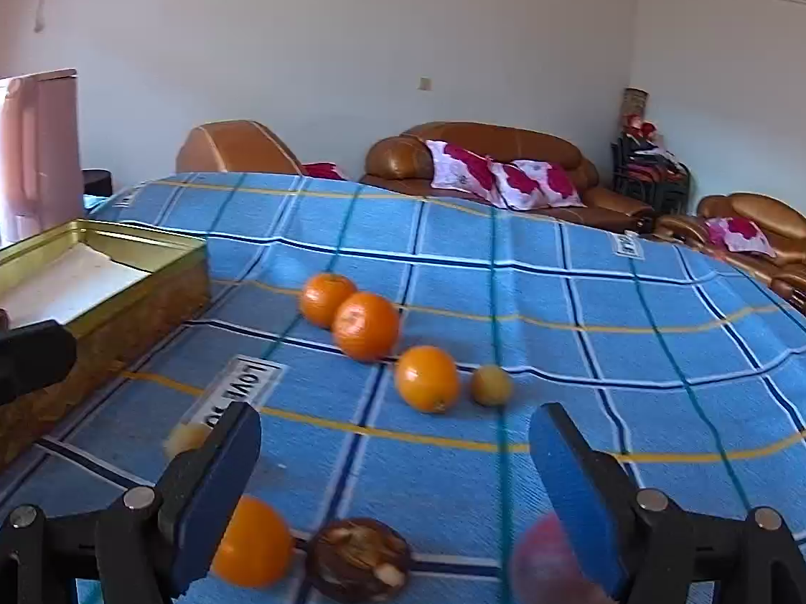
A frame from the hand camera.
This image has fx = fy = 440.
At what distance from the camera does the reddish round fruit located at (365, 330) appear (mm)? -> Depth: 281 mm.
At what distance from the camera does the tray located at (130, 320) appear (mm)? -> Depth: 254 mm.
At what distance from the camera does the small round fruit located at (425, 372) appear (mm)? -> Depth: 246 mm.
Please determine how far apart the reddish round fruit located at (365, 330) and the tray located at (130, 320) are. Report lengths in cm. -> It's about 15.8 cm.
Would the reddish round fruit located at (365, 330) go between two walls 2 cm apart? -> No.
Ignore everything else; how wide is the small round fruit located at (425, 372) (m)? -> Around 0.036 m across.
